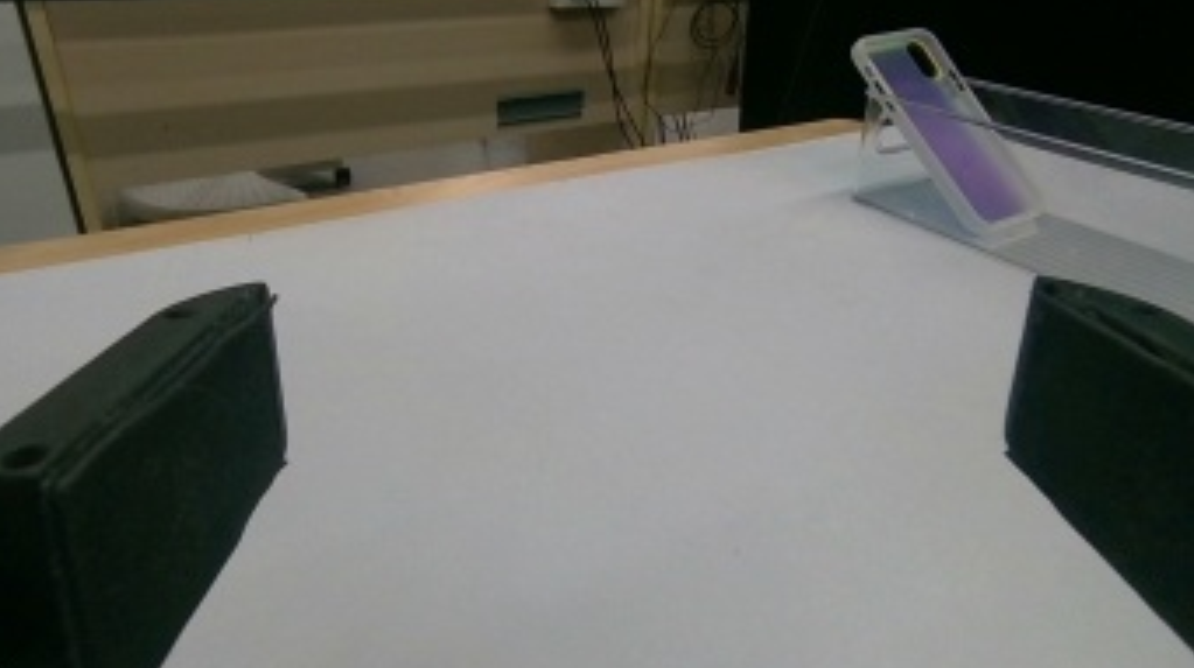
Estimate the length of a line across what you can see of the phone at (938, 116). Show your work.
Physical span: about 15.2 cm
Endpoints: (883, 36), (1017, 232)
Span in the image = sqrt((1017 - 883)^2 + (232 - 36)^2) = 237 px
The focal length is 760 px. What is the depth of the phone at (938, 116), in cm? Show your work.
Distance from the camera = focal length * physical span / span in the image = 760 * 15.2 / 237 = 48.7 cm
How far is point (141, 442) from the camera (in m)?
0.07
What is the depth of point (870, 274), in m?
0.40
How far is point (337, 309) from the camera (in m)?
0.36
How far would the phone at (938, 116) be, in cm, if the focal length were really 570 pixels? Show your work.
Distance from the camera = focal length * physical span / span in the image = 570 * 15.2 / 237 = 36.6 cm
